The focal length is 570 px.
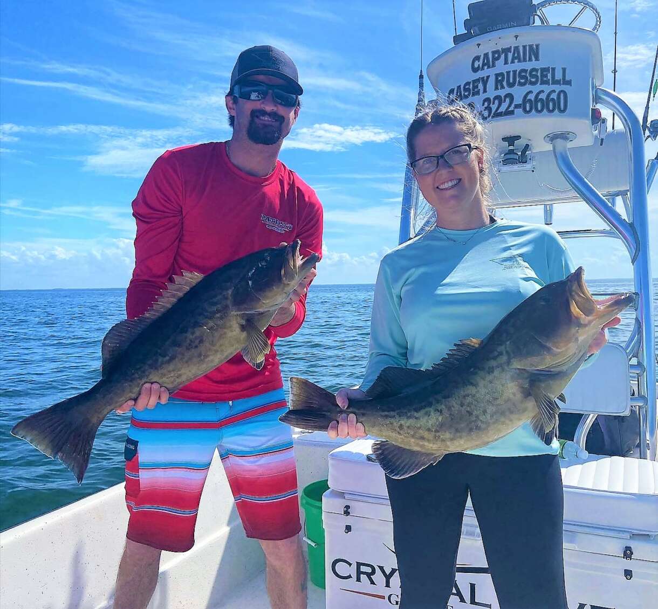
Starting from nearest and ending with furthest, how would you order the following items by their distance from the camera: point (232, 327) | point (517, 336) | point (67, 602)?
point (517, 336), point (232, 327), point (67, 602)

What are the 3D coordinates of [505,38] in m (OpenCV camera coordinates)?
(1.23, -1.85, 3.94)

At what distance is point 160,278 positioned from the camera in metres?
2.85

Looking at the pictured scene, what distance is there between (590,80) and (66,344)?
2663cm

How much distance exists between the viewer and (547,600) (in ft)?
6.74

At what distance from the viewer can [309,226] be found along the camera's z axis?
3.14m

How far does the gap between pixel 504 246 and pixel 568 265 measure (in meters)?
0.27

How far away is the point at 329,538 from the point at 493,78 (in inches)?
129

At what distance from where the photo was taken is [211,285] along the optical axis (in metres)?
2.58

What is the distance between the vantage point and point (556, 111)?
3.85 metres

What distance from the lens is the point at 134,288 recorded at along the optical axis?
2.84 m

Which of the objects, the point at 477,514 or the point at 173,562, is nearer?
the point at 477,514

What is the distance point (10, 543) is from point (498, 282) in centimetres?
288

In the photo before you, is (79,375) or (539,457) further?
(79,375)

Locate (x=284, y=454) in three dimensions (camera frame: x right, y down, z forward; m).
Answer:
(-0.24, 0.80, 3.02)

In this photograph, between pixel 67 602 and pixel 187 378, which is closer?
pixel 187 378

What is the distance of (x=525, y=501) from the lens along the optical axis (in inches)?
82.2

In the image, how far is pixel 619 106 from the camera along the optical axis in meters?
3.93

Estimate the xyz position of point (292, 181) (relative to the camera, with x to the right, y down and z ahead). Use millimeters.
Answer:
(-204, -677, 3119)

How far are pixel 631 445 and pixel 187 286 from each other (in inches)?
152

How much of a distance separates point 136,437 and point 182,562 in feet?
5.24

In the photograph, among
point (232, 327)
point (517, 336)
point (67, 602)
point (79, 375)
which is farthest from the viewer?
point (79, 375)

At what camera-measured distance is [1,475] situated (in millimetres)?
9789
